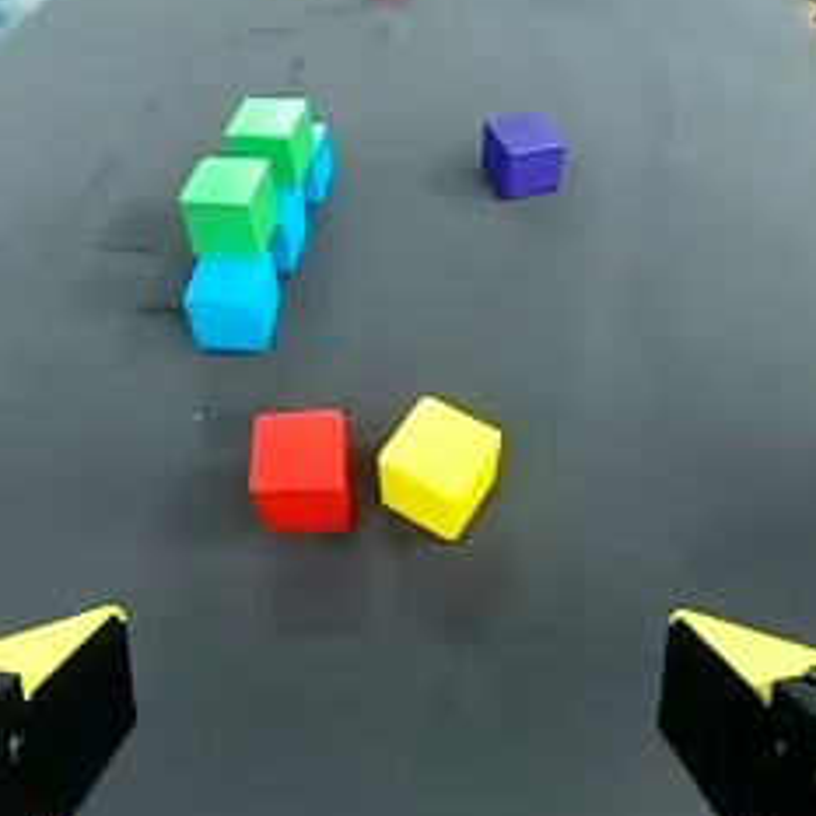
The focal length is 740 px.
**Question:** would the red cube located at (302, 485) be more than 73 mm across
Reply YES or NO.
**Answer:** NO.

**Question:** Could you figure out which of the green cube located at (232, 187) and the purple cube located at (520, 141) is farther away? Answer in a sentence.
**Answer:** Of the green cube located at (232, 187) and the purple cube located at (520, 141), the one sitting further away is the purple cube.

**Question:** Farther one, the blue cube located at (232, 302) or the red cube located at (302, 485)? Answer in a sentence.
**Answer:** Between the blue cube located at (232, 302) and the red cube located at (302, 485), the greater distance from the camera belongs to the blue cube.

